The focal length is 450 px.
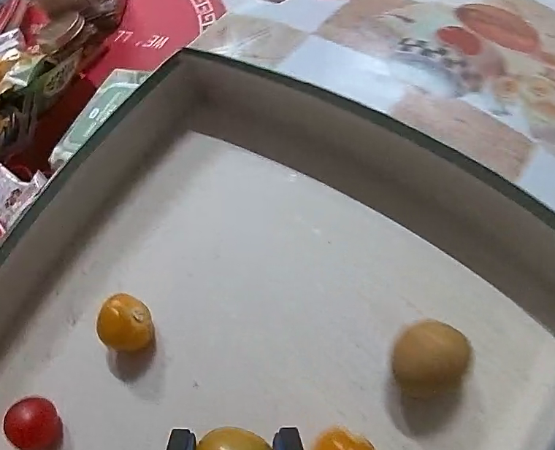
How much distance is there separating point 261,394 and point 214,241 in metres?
0.066

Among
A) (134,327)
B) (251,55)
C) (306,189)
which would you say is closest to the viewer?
(134,327)

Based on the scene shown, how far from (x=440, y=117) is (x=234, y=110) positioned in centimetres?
9.8

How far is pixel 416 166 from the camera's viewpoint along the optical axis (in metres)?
0.166

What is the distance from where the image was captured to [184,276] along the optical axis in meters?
0.179

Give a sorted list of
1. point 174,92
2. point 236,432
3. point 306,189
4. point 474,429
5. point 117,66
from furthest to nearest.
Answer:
point 117,66, point 174,92, point 306,189, point 474,429, point 236,432

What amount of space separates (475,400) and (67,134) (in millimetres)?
459

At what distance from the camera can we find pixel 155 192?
204 mm

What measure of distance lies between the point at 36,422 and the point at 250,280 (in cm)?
10.1

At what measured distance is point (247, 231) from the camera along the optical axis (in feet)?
0.604

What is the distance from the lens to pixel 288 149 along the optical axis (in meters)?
0.201

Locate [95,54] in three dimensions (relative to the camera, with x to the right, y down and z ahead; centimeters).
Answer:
(-25.2, -26.3, 58.7)

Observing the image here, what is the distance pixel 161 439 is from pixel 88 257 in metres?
0.091

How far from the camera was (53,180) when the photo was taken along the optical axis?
17.6 centimetres

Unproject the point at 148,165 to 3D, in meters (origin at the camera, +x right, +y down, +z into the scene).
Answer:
(-0.062, -0.031, 0.213)

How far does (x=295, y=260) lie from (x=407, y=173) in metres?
0.057

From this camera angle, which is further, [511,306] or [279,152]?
[279,152]

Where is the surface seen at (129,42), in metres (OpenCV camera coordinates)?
(-0.207, -0.282, 0.607)

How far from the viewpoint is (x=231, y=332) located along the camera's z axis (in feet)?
0.536

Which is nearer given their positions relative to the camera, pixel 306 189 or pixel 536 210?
pixel 536 210

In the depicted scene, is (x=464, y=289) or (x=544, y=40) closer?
(x=464, y=289)

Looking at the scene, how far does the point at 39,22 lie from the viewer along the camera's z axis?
2.291 feet

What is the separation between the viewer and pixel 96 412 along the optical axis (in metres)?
0.155
